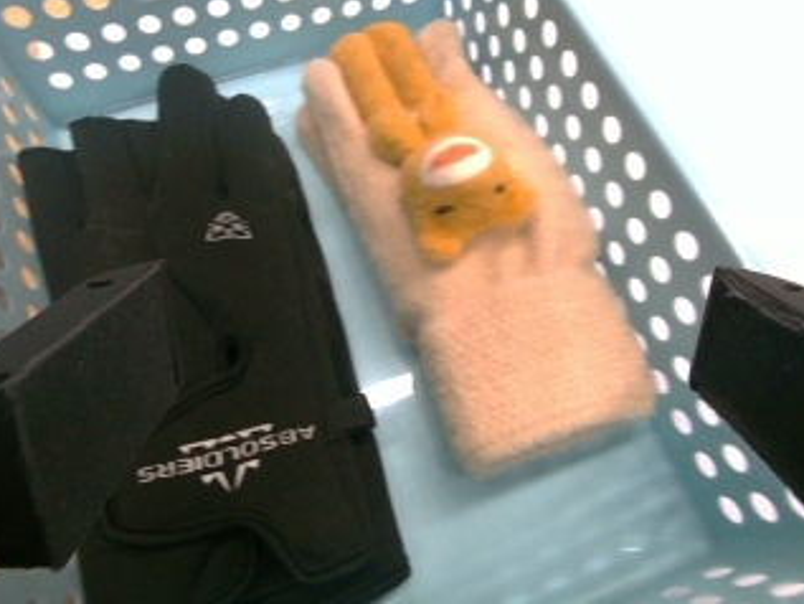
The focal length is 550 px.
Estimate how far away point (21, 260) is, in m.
0.189
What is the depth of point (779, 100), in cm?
27.4
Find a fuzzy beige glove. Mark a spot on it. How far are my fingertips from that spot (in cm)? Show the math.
Where the fingertips would meet: at (450, 331), depth ≈ 11.2 cm
Fuzzy beige glove: at (511, 310), depth ≈ 17.8 cm
Forward = object depth - fingertip depth = 17.8 - 11.2 = 6.6 cm
Right of the fingertips ≈ 2.6 cm
Down from the fingertips ≈ -0.3 cm
Distance = sqrt(forward^2 + right^2 + down^2) = sqrt(6.6^2 + 2.6^2 + (-0.3)^2) = 7.1 cm
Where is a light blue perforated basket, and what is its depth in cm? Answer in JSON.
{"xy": [653, 518], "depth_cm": 19.3}
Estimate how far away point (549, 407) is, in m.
0.168
